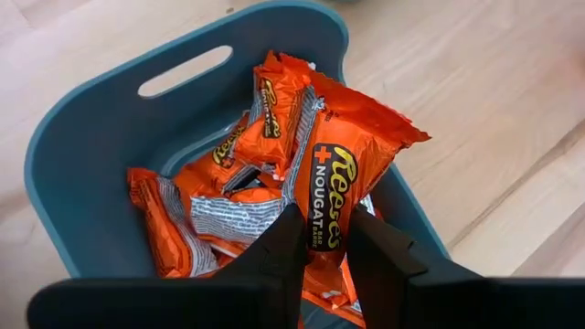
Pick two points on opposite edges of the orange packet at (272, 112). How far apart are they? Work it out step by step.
Actual span ≈ 6.2 cm
Edge pixels: (259, 167), (286, 56)
Span in the image = √((286 − 259)² + (167 − 56)²) = 114 px
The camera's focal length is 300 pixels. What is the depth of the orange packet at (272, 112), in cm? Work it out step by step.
Distance = focal length × actual span ÷ span in the image = 300 × 6.2 ÷ 114 = 16.3 cm
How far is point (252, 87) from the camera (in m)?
0.179
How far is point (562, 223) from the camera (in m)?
0.224
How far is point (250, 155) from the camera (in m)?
0.160
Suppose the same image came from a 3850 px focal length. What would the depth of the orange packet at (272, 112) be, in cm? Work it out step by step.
Distance = focal length × actual span ÷ span in the image = 3850 × 6.2 ÷ 114 = 209.4 cm
